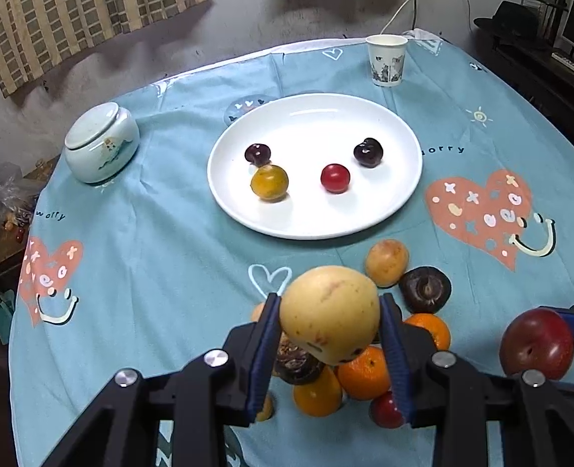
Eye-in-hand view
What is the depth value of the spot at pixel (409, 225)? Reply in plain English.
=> 30.9 cm from the camera.
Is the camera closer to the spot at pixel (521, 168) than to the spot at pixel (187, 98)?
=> Yes
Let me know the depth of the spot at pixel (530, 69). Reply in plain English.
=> Estimated at 74.9 cm.
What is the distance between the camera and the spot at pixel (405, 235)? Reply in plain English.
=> I'd say 30.4 cm.
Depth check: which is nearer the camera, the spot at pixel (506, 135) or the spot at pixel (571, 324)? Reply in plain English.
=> The spot at pixel (571, 324) is closer to the camera.
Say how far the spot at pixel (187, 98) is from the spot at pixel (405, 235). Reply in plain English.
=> The distance is about 46.2 cm.
